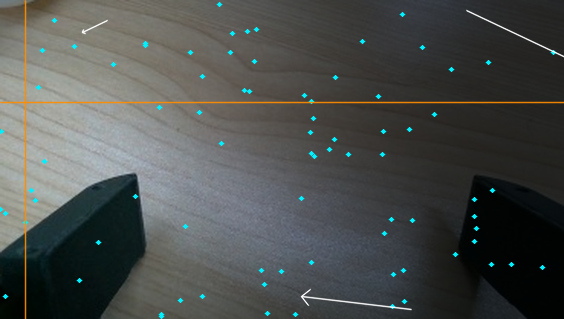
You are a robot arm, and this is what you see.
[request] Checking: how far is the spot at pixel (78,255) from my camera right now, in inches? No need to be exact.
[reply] Around 2 inches
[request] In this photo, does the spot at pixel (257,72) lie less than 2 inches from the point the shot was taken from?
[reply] No
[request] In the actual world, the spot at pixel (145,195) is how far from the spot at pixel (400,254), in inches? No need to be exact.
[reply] Around 3 inches
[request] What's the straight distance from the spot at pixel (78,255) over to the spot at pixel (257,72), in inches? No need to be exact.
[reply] Around 4 inches
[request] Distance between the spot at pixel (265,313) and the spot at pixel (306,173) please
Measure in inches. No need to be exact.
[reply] Around 2 inches
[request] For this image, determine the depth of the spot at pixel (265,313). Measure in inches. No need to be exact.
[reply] Around 4 inches
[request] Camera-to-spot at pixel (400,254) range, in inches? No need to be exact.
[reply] Around 4 inches
